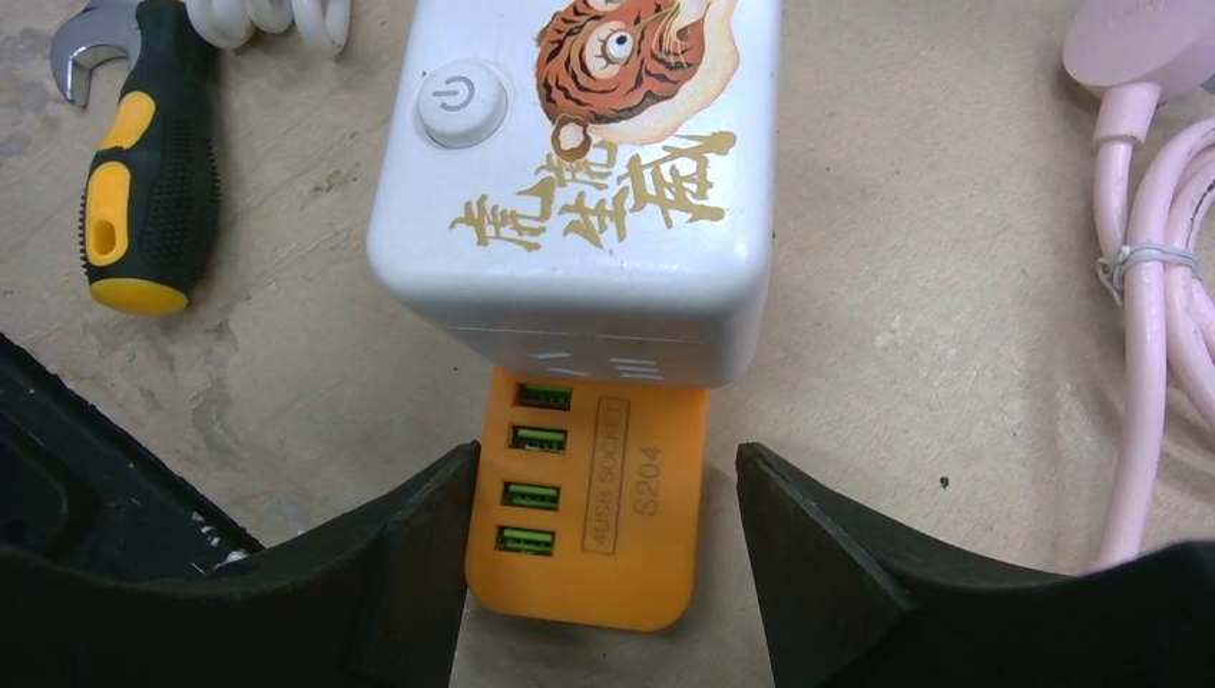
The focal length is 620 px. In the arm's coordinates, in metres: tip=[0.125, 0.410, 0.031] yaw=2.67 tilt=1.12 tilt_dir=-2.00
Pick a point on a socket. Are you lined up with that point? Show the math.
Socket: at (588, 552)
Where the gripper would land if lowered vertically: (611, 462)
Error right in the image ≈ -0.003 m
Error up in the image ≈ -0.021 m
Image right, in the arm's axes = (cos(yaw), sin(yaw)) = (cos(2.67), sin(2.67)) = (-0.891, 0.454)
Image up, in the arm's axes = (-sin(yaw), cos(yaw)) = (-0.454, -0.891)
Move = error right × image right + error up × image up = -0.003 × (-0.891, 0.454) + (-0.021) × (-0.454, -0.891) = (0.012, 0.017) m
Goal = tip + move = (0.125, 0.410) + (0.012, 0.017) = (0.137, 0.427) m
Distance to move = √(0.012² + 0.017²) = 0.021 m
Lined up (within 0.02 m)? 0.021 ≥ 0.02, so no
